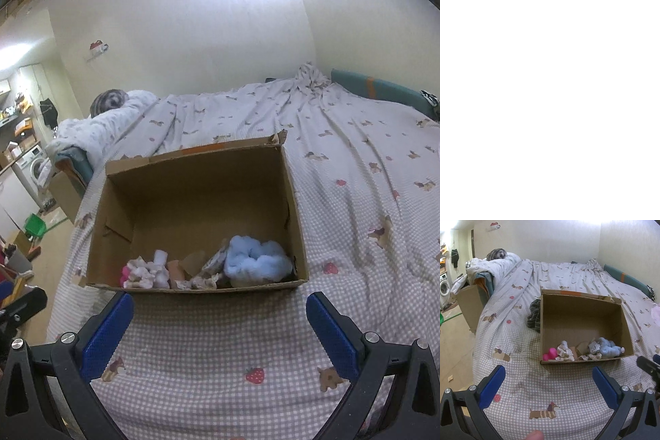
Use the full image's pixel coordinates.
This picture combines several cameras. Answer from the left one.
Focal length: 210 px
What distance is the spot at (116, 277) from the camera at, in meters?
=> 0.305 meters
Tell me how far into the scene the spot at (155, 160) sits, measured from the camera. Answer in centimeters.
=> 47.7 centimeters
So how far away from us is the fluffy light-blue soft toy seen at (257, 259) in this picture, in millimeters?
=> 255 millimeters
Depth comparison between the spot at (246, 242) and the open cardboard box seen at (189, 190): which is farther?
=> The open cardboard box seen at (189, 190)
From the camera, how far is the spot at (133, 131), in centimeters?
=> 78.8 centimeters
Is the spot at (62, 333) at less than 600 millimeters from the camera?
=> Yep
